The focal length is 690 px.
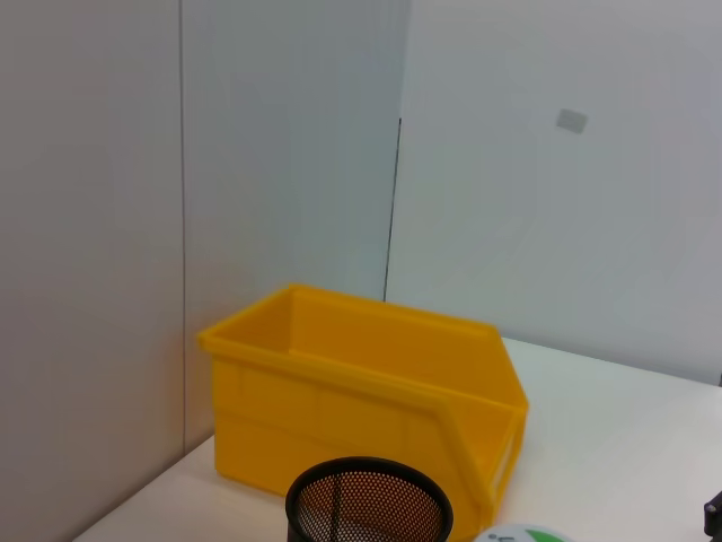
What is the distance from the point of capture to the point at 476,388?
550 mm

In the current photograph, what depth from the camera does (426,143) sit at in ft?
2.707

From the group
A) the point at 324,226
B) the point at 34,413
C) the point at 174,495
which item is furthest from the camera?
the point at 324,226

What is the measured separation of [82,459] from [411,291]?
1.660 feet

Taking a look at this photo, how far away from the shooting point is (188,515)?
485mm

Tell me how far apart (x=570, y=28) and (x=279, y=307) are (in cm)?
44.3

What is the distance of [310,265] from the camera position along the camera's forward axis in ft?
2.281

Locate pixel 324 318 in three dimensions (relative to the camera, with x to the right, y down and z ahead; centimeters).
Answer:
(-2.5, 3.8, 58.4)

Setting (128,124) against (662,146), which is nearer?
(128,124)

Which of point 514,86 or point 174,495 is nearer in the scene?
point 174,495

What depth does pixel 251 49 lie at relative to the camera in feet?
1.756

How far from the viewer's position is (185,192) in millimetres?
497

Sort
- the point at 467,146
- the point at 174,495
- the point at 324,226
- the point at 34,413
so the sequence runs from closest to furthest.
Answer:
the point at 34,413, the point at 174,495, the point at 324,226, the point at 467,146

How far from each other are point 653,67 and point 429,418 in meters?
0.495

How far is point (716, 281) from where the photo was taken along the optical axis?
0.750 meters

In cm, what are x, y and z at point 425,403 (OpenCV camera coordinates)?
(4.5, 8.0, 42.3)

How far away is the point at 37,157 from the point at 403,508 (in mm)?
277

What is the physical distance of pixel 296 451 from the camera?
485mm

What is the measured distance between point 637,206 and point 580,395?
220 millimetres

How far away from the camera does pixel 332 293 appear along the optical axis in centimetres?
58.1

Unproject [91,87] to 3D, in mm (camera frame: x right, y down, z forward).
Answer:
(-152, -109, 403)

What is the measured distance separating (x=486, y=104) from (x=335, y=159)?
207mm

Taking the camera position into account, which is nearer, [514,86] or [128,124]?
[128,124]
